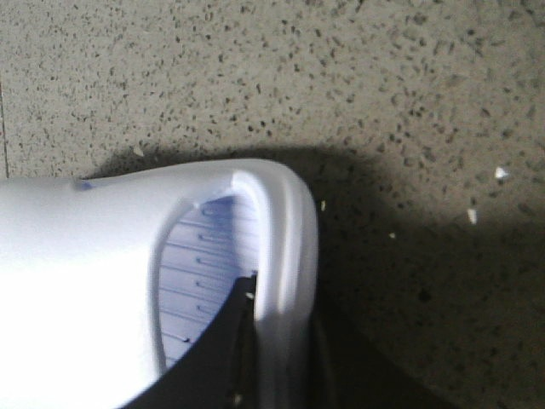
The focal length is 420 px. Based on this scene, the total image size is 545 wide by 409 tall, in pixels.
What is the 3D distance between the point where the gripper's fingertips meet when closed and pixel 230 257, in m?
0.030

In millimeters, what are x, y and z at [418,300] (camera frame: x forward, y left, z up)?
(117, -41, -29)

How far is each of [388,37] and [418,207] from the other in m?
0.049

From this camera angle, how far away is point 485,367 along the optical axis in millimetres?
108

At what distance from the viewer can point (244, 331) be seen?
85mm

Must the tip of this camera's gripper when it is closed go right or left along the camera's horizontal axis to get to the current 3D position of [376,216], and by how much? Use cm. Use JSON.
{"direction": "right", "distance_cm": 2.9}

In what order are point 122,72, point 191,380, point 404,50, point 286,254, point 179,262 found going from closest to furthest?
point 191,380
point 286,254
point 404,50
point 179,262
point 122,72

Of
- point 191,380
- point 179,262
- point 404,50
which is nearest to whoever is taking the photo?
point 191,380

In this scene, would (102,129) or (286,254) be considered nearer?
(286,254)

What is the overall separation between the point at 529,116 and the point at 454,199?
2.6 cm

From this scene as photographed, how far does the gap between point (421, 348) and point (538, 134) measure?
6.3 cm

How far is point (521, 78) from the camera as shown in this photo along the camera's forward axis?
102 mm

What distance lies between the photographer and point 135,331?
117 mm

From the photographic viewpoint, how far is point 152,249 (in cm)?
11.3

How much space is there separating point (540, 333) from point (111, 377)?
4.53 inches

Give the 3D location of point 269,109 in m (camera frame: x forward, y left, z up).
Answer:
(0.144, 0.000, 0.029)

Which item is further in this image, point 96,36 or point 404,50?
point 96,36

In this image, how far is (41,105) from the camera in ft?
0.757

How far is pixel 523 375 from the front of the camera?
0.339 feet

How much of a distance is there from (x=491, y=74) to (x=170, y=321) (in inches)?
5.03

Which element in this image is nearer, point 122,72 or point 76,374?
point 76,374

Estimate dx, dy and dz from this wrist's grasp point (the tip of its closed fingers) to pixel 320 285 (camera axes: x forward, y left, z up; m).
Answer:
(0.018, -0.013, 0.003)

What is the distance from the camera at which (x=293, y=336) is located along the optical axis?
3.64 inches

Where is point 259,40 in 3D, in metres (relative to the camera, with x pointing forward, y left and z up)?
(0.146, 0.004, 0.053)

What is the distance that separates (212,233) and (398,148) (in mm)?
65

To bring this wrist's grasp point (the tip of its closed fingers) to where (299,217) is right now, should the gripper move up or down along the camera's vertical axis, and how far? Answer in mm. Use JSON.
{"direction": "up", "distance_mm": 26}

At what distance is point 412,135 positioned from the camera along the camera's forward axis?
117 millimetres
